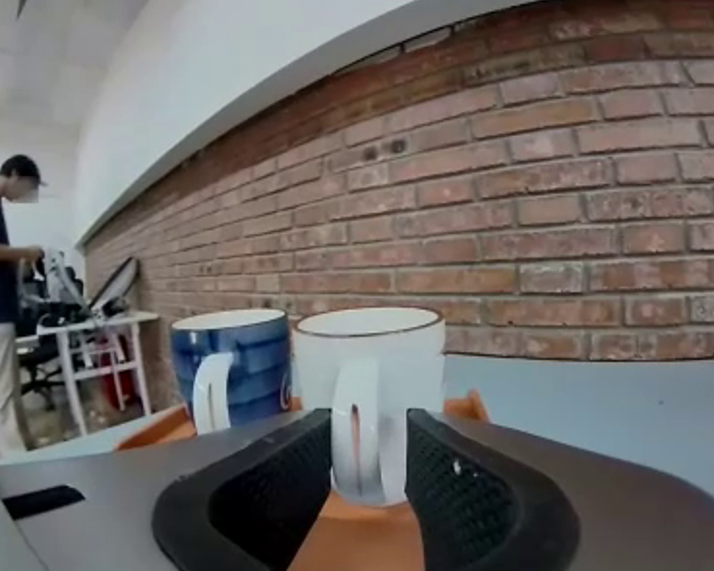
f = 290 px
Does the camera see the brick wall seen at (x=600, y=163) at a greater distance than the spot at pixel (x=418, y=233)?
No.
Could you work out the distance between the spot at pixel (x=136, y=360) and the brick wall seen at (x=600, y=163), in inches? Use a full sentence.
The spot at pixel (x=136, y=360) and the brick wall seen at (x=600, y=163) sit about 74.0 in from each other.
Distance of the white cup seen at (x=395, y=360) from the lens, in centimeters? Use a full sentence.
The white cup seen at (x=395, y=360) lies at roughly 11.9 cm from the camera.
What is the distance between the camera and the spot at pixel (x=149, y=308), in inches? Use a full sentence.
From where the picture was taken, the spot at pixel (x=149, y=308) is about 57.0 in away.
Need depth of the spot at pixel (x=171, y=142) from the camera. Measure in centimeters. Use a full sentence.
The spot at pixel (x=171, y=142) appears at a camera distance of 90.5 cm.
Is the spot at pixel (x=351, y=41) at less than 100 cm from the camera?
Yes.
